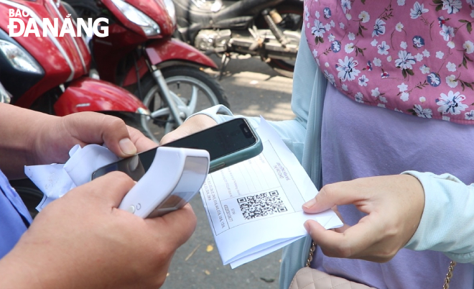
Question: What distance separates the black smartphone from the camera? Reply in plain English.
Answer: Estimated at 64.2 centimetres.

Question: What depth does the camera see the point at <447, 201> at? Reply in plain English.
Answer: Its depth is about 61.6 centimetres.

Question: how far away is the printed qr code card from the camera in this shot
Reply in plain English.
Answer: Close to 62.8 centimetres.

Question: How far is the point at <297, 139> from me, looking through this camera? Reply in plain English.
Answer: That's 79.4 centimetres.

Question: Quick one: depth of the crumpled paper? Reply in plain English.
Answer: I'd say 64.0 centimetres.

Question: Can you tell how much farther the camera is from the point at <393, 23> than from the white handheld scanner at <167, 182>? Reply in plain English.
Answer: 14.1 centimetres more distance.

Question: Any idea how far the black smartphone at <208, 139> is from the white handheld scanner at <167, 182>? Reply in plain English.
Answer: Somewhere around 10.8 centimetres.

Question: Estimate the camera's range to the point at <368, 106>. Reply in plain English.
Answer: The depth is 71.4 centimetres.

